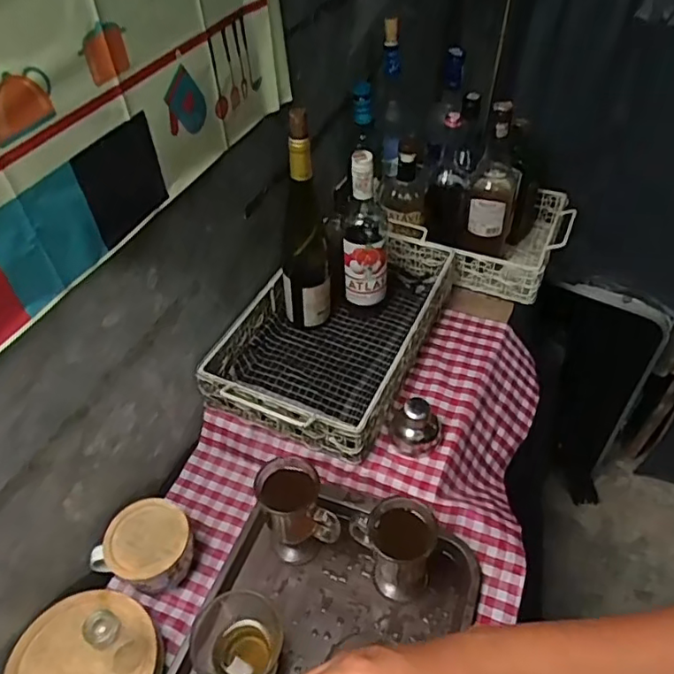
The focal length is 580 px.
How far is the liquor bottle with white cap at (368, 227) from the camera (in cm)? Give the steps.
Opposite edges: (365, 149), (365, 307)
Physical span ≈ 24.3 cm
Apparent span = 307 - 149 = 158 px
Distance = focal length · physical span / apparent span = 580 · 24.3 / 158 = 89.2 cm
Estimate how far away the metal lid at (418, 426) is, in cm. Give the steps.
Opposite edges: (404, 402), (433, 449)
Physical span ≈ 7.3 cm
Apparent span = √((433 - 404)² + (449 - 402)²) = 55 px
Distance = focal length · physical span / apparent span = 580 · 7.3 / 55 = 77.0 cm
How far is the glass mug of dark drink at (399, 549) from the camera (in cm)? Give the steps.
Opposite edges: (394, 496), (394, 601)
Physical span ≈ 12.0 cm
Apparent span = 601 - 496 = 105 px
Distance = focal length · physical span / apparent span = 580 · 12.0 / 105 = 66.3 cm
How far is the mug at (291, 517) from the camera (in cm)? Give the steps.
Opposite edges: (270, 460), (314, 557)
Physical span ≈ 12.7 cm
Apparent span = √((314 - 270)² + (557 - 460)²) = 107 px
Distance = focal length · physical span / apparent span = 580 · 12.7 / 107 = 68.8 cm
